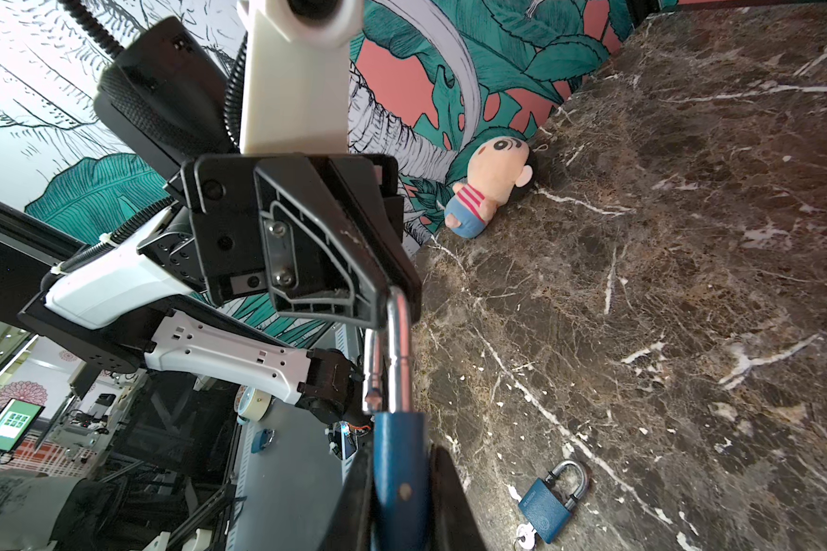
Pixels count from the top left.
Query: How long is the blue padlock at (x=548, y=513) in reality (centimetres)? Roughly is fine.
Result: About 7 cm
